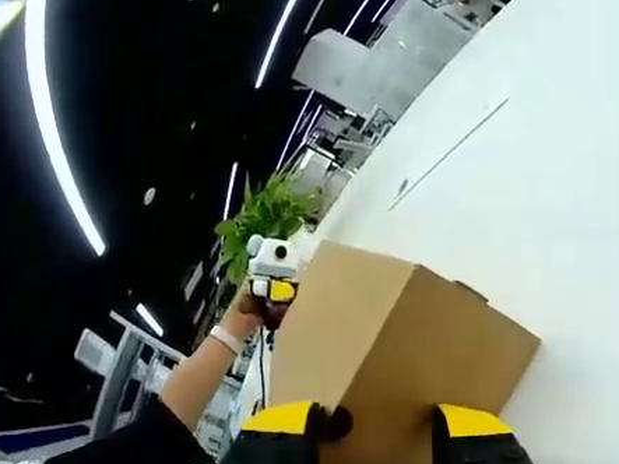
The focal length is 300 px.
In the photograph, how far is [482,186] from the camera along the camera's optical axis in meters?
0.26

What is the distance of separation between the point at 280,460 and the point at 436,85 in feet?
2.87

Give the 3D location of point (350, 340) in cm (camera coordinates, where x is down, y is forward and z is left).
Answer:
(4.4, 11.4, -1.6)

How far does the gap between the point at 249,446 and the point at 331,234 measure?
92.8cm

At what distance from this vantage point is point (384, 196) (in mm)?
600

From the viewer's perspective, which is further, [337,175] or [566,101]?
[337,175]

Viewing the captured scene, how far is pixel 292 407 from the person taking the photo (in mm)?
98

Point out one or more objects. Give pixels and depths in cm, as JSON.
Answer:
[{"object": "green plant", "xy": [261, 220], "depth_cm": 63.3}]

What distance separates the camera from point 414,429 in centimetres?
9.6

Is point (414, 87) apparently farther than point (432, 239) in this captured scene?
Yes

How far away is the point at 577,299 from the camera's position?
4.07 inches

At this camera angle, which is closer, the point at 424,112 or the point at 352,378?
the point at 352,378

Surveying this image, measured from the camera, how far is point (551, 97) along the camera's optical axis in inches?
7.71

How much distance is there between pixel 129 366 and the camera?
1138 mm

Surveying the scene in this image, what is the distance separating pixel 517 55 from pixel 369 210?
1.492 ft

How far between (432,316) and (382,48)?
116.0cm

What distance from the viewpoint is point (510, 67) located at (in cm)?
31.1

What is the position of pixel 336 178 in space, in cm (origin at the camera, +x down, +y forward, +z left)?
(-40.7, 219.6, -19.1)
